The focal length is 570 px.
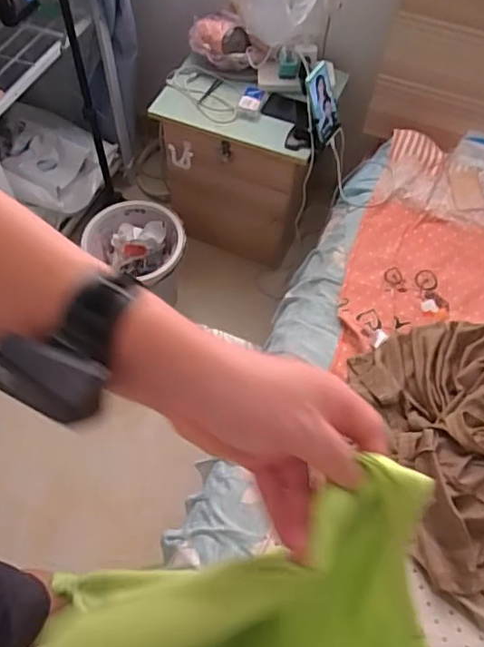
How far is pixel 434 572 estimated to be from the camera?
2.933 ft

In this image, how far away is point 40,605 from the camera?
81.9 cm

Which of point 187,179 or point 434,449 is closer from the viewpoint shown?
point 434,449

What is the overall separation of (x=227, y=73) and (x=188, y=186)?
31.5 cm

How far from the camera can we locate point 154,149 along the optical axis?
205.1cm

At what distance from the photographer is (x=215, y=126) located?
4.483ft

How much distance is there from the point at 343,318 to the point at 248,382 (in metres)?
0.843

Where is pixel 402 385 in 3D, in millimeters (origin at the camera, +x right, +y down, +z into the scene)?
(286, 104, 1045)

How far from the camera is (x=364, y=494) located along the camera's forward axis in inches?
13.88

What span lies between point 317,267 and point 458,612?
667mm

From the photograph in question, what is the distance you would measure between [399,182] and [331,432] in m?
1.076

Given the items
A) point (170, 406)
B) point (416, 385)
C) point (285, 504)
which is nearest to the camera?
point (170, 406)

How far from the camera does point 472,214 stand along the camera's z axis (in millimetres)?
1265

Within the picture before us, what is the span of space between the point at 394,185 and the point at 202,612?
1.113 m

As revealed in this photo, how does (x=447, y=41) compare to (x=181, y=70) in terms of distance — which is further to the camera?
(x=181, y=70)

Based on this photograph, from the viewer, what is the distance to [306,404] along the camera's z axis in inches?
12.39

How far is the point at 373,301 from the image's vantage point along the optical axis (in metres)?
1.160

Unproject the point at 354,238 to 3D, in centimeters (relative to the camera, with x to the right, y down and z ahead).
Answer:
(24.1, -19.0, 122.9)

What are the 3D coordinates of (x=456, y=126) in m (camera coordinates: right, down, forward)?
(0.528, -0.493, 1.400)

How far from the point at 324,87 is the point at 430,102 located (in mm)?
346

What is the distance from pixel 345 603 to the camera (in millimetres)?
387

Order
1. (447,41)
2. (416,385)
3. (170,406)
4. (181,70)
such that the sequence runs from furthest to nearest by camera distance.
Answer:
(181,70)
(447,41)
(416,385)
(170,406)
